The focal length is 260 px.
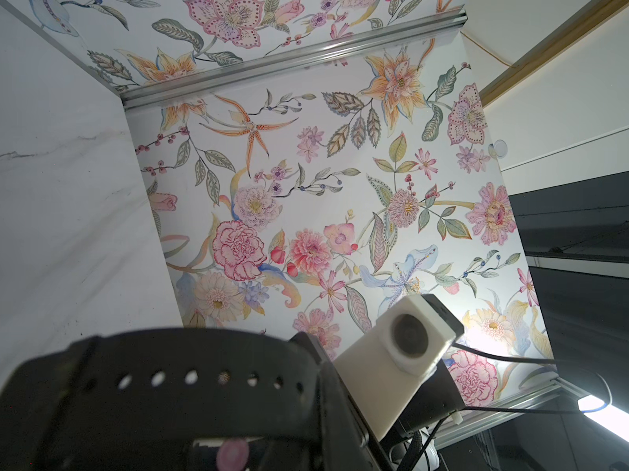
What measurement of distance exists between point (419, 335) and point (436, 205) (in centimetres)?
68.1

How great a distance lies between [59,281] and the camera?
352mm

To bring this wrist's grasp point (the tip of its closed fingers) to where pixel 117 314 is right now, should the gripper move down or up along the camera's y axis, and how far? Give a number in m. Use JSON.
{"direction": "down", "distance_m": 0.068}

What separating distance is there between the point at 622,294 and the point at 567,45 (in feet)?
4.89

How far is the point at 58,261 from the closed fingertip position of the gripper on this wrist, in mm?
424

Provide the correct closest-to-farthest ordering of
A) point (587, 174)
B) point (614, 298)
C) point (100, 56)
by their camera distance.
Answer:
point (100, 56), point (587, 174), point (614, 298)

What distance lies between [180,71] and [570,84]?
196.0 centimetres

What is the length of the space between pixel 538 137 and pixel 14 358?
7.872ft

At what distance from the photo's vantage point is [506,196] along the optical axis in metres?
0.75

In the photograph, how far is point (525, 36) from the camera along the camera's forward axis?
1538 mm

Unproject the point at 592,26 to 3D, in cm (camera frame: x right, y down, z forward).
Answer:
(137.7, -97.0, 123.4)

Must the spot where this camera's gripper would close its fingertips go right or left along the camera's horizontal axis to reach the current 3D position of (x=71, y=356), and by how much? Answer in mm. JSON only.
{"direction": "left", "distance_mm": 61}

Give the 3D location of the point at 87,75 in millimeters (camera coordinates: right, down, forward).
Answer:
(-435, -290, 519)

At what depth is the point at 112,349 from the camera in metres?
0.07

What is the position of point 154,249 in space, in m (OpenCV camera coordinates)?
(-0.345, 0.027, 0.588)

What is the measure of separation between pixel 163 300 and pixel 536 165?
2.30 meters

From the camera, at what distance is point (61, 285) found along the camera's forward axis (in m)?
0.35

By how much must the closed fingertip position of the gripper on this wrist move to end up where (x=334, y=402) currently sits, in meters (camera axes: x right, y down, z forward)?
(0.002, -0.005, -0.022)

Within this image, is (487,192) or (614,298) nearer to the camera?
(487,192)

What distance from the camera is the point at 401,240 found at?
2.407 ft

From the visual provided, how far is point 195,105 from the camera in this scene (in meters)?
0.71

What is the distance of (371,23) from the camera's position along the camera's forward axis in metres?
0.69

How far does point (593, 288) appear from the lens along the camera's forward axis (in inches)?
71.03

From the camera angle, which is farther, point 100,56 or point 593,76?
point 593,76

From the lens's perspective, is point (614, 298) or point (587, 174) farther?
point (614, 298)

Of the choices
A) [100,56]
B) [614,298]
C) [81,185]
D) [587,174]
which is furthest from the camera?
[614,298]

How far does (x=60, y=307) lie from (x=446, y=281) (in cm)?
79.3
